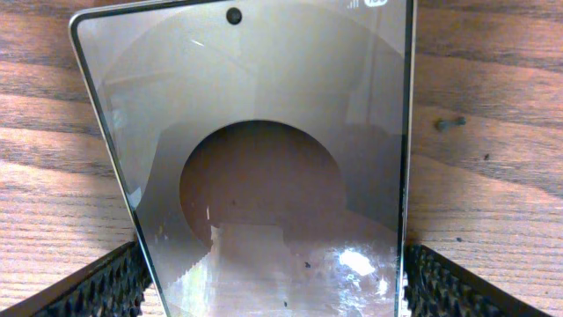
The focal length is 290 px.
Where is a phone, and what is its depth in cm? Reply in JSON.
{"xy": [251, 91], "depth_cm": 7.7}
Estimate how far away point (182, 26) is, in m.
0.072
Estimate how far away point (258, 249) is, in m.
0.096
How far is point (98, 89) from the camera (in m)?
0.078
